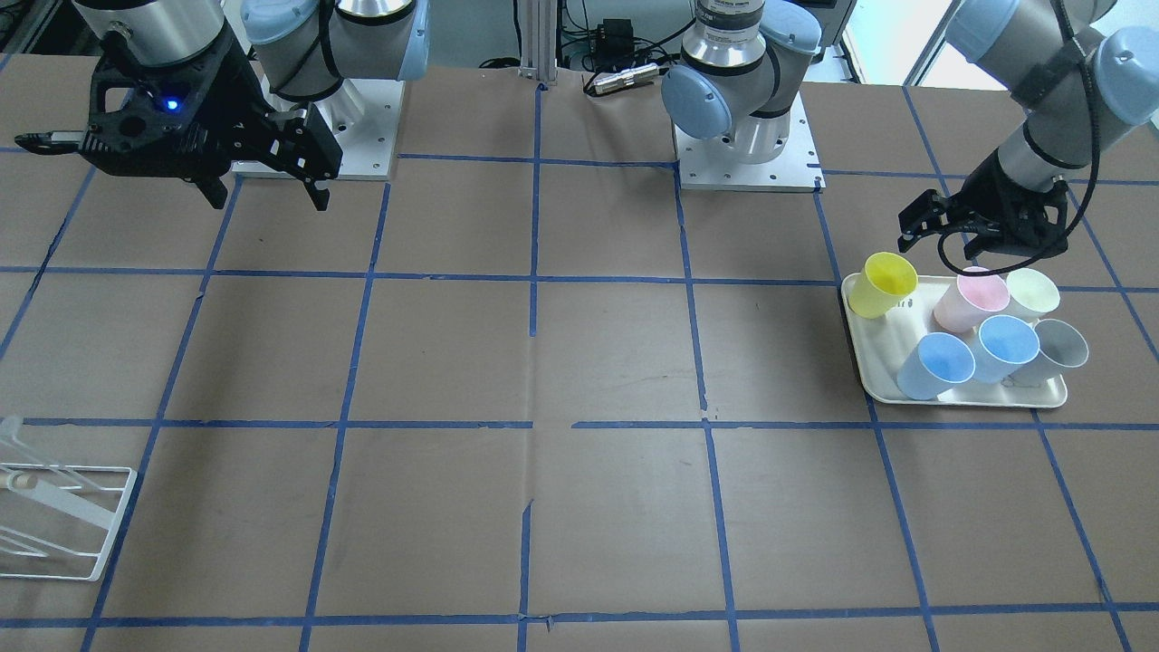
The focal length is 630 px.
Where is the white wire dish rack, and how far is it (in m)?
(23, 484), 0.614 m
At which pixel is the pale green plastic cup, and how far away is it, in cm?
(1030, 293), 93.9 cm
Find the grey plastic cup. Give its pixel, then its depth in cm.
(1060, 346), 89.4 cm
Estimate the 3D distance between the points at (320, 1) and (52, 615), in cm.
84.7
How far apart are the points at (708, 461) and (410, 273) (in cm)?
51.8
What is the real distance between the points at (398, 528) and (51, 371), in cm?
53.7
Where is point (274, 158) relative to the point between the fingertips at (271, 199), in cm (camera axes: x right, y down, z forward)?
3.7, -1.8, -6.9
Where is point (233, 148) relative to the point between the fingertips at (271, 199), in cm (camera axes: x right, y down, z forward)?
1.2, -2.2, -8.4
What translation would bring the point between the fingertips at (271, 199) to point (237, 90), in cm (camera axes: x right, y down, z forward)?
3.8, -5.1, -12.5
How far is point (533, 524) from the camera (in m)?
0.788
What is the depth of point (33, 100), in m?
1.104
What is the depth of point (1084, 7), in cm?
59.9
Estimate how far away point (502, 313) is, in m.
0.941
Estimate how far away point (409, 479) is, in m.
0.808
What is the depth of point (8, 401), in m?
0.831
